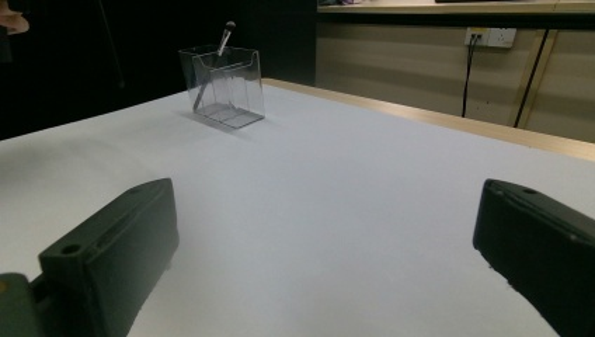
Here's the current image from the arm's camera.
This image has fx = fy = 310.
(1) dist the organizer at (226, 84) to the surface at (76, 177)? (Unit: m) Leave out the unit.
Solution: 0.214
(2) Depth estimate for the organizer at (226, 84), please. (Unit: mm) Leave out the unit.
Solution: 418
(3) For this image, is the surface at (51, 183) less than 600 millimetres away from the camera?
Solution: Yes.
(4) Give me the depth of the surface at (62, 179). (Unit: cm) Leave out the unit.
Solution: 35.4
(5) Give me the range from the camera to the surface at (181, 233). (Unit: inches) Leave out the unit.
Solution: 10.3
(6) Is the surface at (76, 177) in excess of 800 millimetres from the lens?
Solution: No.
